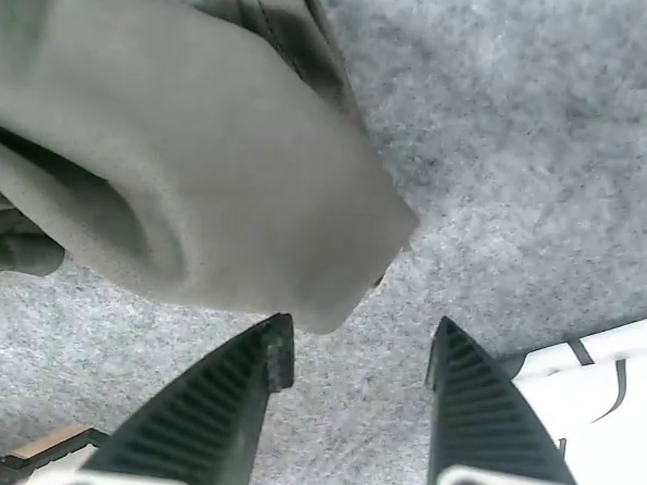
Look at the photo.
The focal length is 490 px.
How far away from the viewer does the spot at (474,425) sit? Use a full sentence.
The camera is separated from the spot at (474,425) by 9.0 centimeters.
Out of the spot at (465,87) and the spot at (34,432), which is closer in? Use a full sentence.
Out of the spot at (465,87) and the spot at (34,432), closest to the camera is the spot at (465,87).
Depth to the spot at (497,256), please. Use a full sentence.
The spot at (497,256) lies at roughly 18.9 centimeters from the camera.
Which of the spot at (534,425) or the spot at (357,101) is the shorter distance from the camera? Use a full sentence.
Between the spot at (534,425) and the spot at (357,101), the one closer to the camera is the spot at (534,425).
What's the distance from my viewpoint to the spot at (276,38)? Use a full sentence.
In camera coordinates, the spot at (276,38) has a depth of 15.0 centimeters.
